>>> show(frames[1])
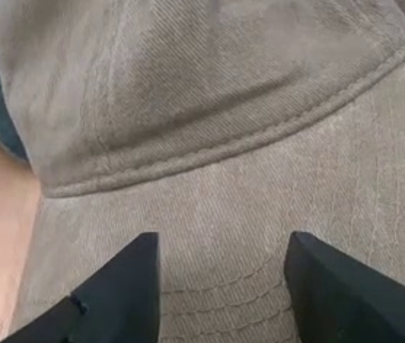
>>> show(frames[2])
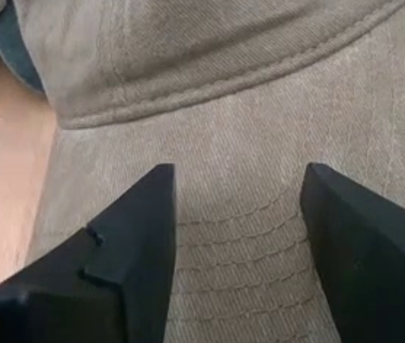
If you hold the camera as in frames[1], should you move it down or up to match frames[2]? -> Down
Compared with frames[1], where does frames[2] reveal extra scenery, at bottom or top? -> Bottom
